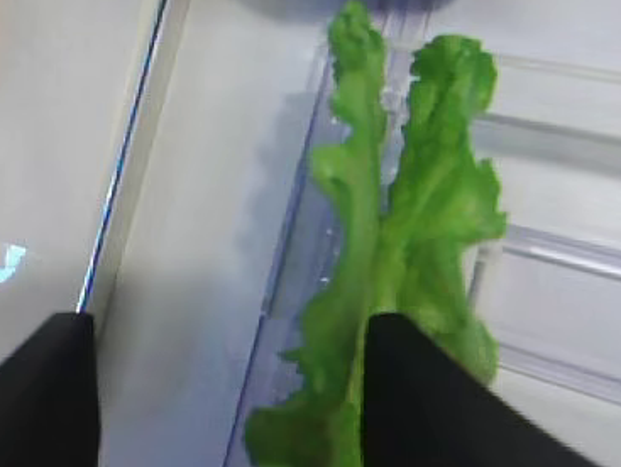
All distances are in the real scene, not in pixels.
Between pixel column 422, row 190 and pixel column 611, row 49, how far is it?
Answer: 10.4cm
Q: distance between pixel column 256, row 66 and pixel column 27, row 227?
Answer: 8.8cm
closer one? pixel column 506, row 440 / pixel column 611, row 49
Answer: pixel column 506, row 440
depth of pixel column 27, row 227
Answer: 25.2cm
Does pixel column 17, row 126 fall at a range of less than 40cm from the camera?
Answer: yes
